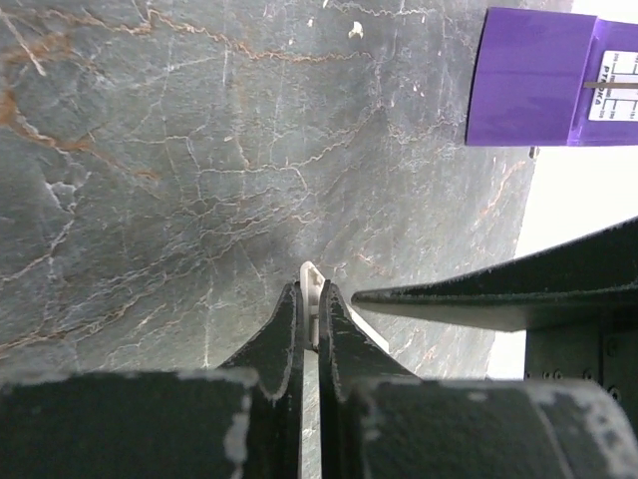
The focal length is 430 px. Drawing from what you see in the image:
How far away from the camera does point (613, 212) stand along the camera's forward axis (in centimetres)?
59.0

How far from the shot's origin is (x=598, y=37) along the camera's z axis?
0.270 metres

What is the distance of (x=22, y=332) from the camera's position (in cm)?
9.4

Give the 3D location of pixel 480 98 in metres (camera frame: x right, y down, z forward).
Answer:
(0.112, -0.098, 0.297)

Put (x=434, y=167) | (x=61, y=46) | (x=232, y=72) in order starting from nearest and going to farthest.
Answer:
1. (x=61, y=46)
2. (x=232, y=72)
3. (x=434, y=167)

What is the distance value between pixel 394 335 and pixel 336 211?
0.419 feet

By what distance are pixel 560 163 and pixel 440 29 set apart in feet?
1.532

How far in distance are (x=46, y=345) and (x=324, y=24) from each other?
133mm

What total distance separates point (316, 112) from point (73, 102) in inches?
3.52

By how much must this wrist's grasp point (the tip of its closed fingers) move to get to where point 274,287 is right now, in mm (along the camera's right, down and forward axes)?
(-15, -1, 16)

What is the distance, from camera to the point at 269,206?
0.500ft

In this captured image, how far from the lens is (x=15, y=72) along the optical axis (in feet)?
0.269

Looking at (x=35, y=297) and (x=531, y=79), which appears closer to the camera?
(x=35, y=297)

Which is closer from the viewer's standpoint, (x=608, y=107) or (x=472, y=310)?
(x=472, y=310)

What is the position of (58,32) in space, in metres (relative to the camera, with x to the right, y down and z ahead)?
(-0.053, -0.042, 0.086)

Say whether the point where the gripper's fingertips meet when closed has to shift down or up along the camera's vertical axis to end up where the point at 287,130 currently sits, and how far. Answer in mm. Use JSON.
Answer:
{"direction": "up", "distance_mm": 58}

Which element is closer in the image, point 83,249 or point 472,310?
point 83,249

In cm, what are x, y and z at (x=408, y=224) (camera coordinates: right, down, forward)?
(5.4, -0.9, 25.9)

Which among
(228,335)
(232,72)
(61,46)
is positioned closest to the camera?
(61,46)

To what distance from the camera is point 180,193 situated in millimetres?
120

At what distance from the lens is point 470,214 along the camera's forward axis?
366 millimetres

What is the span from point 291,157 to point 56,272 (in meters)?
0.086

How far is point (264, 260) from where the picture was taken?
0.515 feet

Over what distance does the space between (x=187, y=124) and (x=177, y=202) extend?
0.022 metres

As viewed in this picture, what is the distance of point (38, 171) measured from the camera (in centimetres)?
8.9

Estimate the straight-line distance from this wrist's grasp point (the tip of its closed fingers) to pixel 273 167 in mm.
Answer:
47

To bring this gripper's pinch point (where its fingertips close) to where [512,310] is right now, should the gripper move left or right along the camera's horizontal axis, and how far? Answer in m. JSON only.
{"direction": "right", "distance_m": 0.067}
